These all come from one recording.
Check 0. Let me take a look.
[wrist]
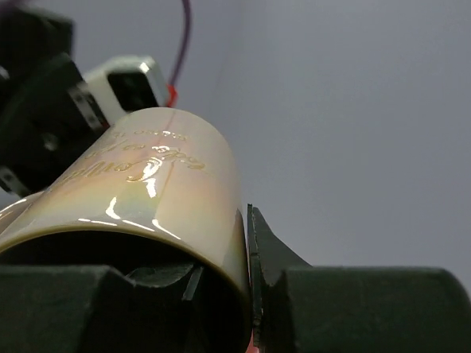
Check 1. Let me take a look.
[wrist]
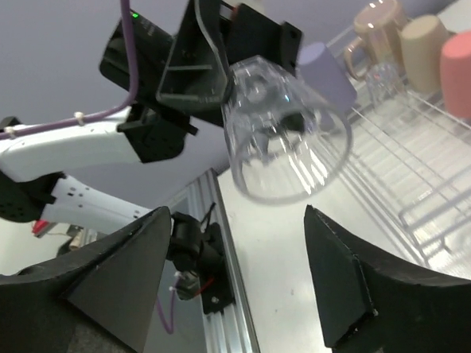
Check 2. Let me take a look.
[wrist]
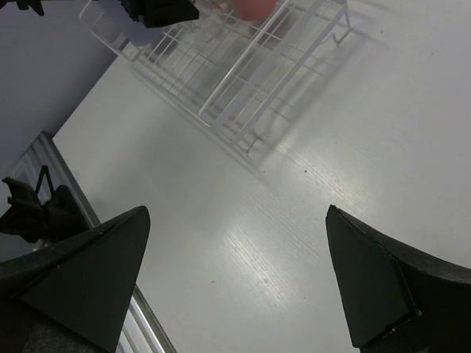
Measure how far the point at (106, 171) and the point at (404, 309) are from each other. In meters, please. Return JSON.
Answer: {"estimate_m": 0.646}
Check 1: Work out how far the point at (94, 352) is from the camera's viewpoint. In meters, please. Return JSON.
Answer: {"estimate_m": 0.081}
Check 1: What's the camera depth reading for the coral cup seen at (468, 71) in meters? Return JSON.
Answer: {"estimate_m": 0.394}
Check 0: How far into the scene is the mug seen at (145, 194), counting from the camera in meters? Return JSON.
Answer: {"estimate_m": 0.097}
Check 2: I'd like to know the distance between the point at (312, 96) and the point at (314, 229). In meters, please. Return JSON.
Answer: {"estimate_m": 0.204}
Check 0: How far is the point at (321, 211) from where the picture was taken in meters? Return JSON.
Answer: {"estimate_m": 0.633}
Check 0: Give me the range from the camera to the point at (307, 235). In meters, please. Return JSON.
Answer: {"estimate_m": 0.661}
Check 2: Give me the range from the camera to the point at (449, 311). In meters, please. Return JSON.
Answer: {"estimate_m": 0.057}
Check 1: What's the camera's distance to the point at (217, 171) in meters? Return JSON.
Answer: {"estimate_m": 0.877}
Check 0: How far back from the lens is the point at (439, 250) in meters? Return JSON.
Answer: {"estimate_m": 0.476}
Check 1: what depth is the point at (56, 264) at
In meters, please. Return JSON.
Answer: {"estimate_m": 0.081}
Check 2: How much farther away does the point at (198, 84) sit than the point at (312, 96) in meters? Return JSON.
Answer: {"estimate_m": 0.119}
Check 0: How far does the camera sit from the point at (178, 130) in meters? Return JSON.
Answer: {"estimate_m": 0.140}
